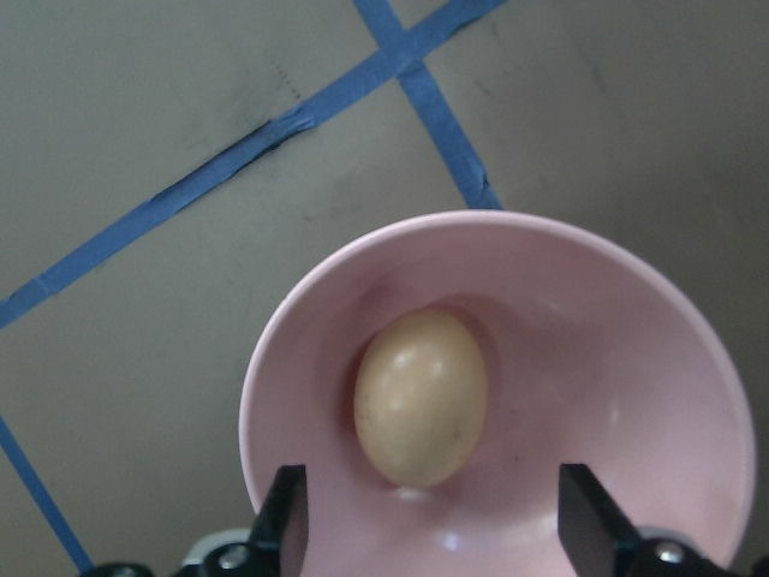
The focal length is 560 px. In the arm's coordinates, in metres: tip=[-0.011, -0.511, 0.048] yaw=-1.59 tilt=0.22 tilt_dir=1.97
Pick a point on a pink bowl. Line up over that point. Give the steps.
Pink bowl: at (615, 379)
Spot straight below the gripper: (435, 469)
Error right in the picture ≈ 0.053 m
Error up in the picture ≈ 0.027 m
Picture right, in the arm's axes = (cos(yaw), sin(yaw)) = (cos(-1.59), sin(-1.59)) = (-0.019, -1.000)
Picture up, in the arm's axes = (-sin(yaw), cos(yaw)) = (1.000, -0.019)
Move = error right × picture right + error up × picture up = 0.053 × (-0.019, -1.000) + 0.027 × (1.000, -0.019) = (0.026, -0.054) m
Goal = tip + move = (-0.011, -0.511) + (0.026, -0.054) = (0.015, -0.565) m
Distance to move = √(0.026² + (-0.054)²) = 0.060 m
Lined up before the move (within 0.02 m)? 0.060 ≥ 0.02, so no
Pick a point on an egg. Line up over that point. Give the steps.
Egg: at (421, 385)
Spot straight below the gripper: (435, 469)
Error right in the picture ≈ -0.006 m
Error up in the picture ≈ 0.027 m
Picture right, in the arm's axes = (cos(yaw), sin(yaw)) = (cos(-1.59), sin(-1.59)) = (-0.019, -1.000)
Picture up, in the arm's axes = (-sin(yaw), cos(yaw)) = (1.000, -0.019)
Move = error right × picture right + error up × picture up = -0.006 × (-0.019, -1.000) + 0.027 × (1.000, -0.019) = (0.027, 0.005) m
Goal = tip + move = (-0.011, -0.511) + (0.027, 0.005) = (0.016, -0.506) m
Distance to move = √(0.027² + 0.005²) = 0.027 m
Lined up before the move (within 0.02 m)? 0.027 ≥ 0.02, so no
